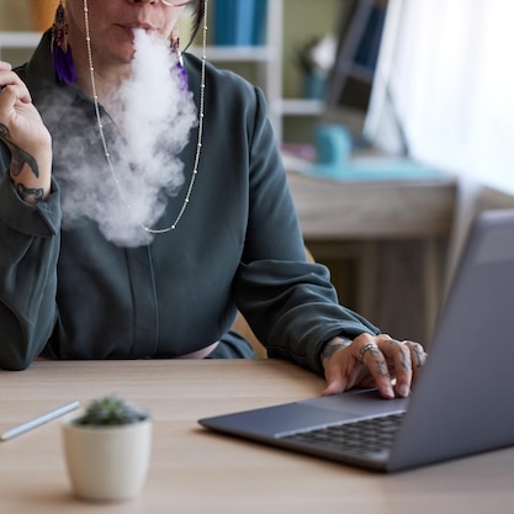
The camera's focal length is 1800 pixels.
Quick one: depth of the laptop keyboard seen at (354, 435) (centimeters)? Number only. 180
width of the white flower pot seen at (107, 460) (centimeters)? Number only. 7
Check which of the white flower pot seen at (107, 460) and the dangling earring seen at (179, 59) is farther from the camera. dangling earring
